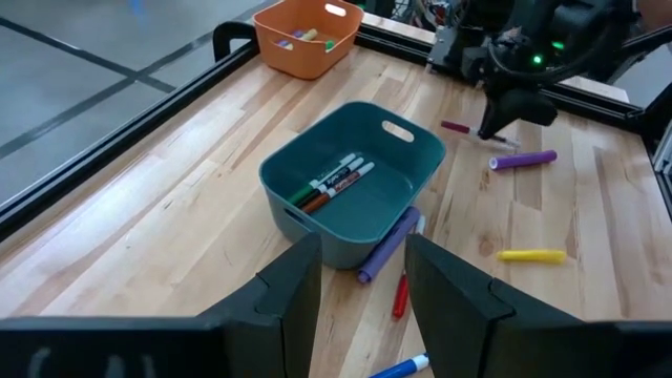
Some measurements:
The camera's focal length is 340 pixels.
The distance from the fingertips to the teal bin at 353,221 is 30.4 centimetres.
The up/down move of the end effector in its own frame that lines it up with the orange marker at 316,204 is 10.0 centimetres down.
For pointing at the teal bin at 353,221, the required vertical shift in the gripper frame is down.
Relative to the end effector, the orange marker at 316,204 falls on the left.
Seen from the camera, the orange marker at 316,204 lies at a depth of 41.4 centimetres.
